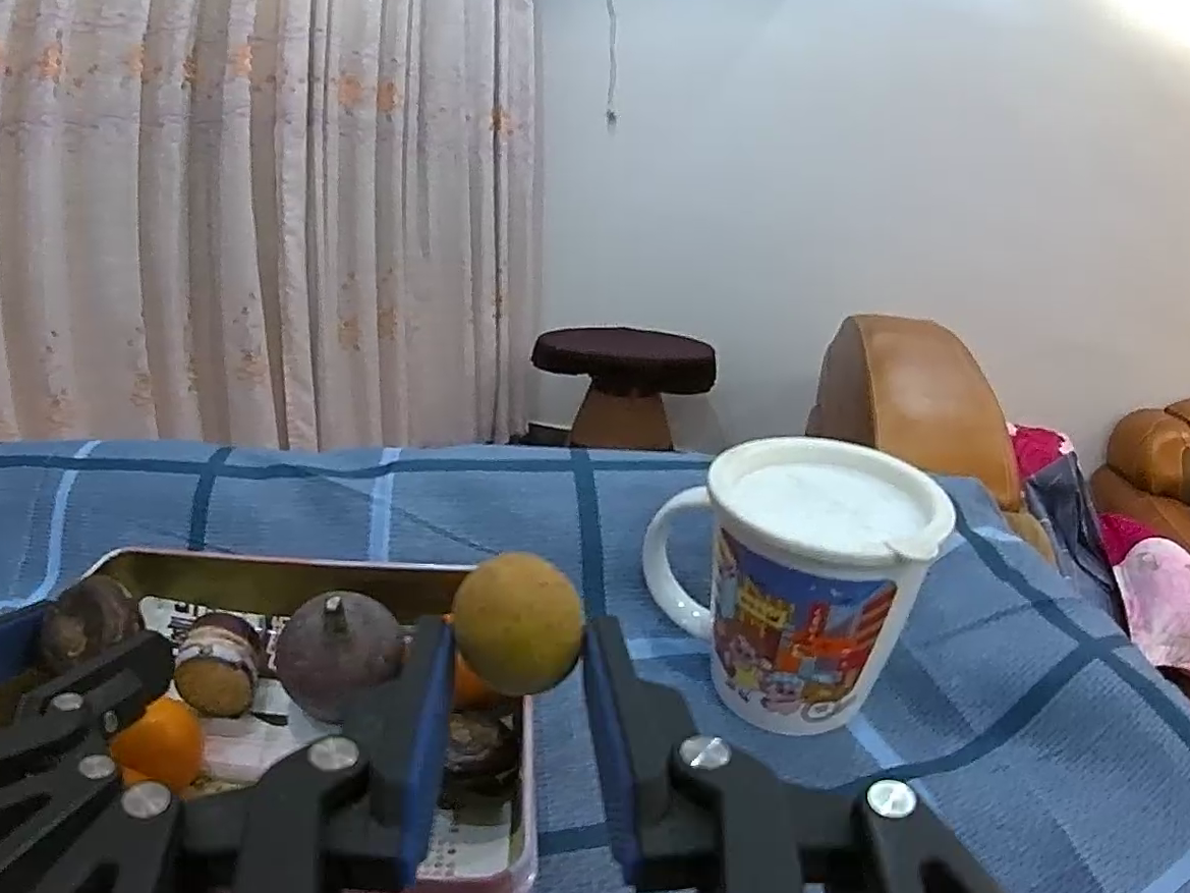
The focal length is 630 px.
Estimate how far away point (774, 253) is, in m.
2.080
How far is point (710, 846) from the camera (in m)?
0.063
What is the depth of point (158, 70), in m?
0.962
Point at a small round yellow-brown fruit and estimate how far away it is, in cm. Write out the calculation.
Pixel: (517, 624)
Edges: (503, 553), (535, 694)
Apparent span = √((535 − 503)² + (694 − 553)²) = 145 px
Physical span ≈ 2.8 cm
Depth = focal length × physical span ÷ apparent span = 630 × 2.8 ÷ 145 = 12.2 cm
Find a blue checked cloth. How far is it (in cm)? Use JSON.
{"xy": [990, 751], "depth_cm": 16.9}
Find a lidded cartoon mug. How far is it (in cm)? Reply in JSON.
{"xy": [812, 589], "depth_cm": 18.7}
